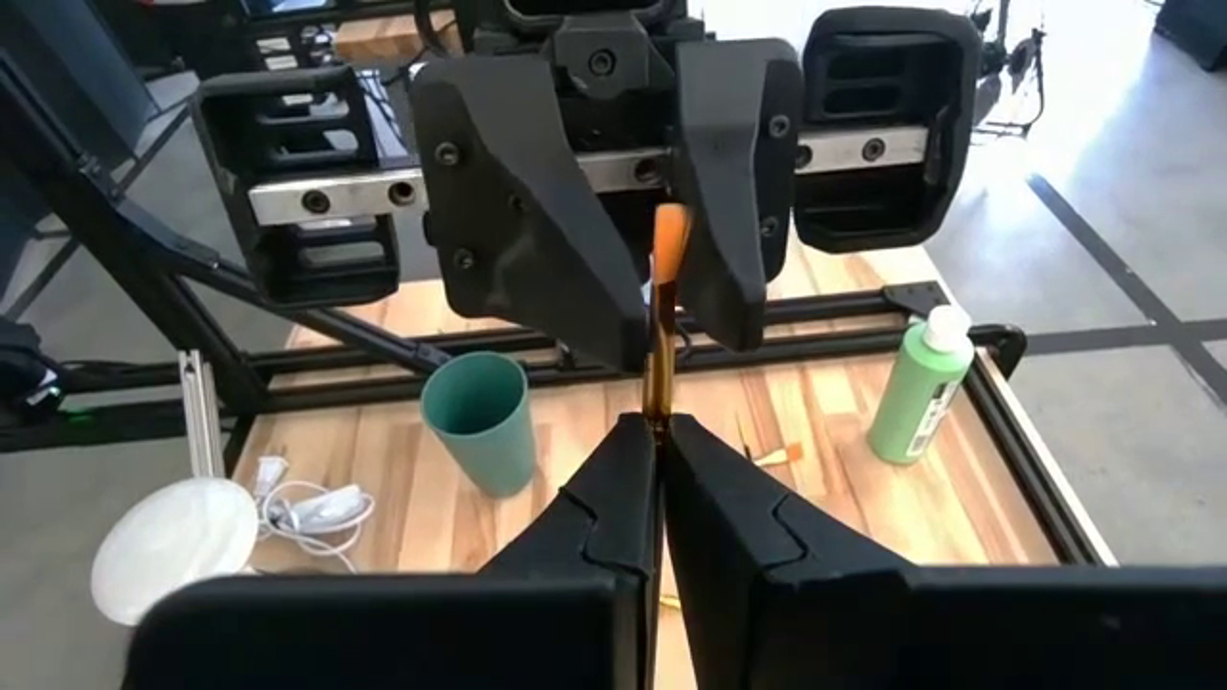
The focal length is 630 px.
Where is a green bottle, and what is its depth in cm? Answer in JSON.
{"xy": [940, 351], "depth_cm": 46.4}
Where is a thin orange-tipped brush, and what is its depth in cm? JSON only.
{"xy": [675, 242], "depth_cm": 11.1}
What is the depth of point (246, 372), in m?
0.631
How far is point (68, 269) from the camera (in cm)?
242.9
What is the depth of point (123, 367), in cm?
69.3
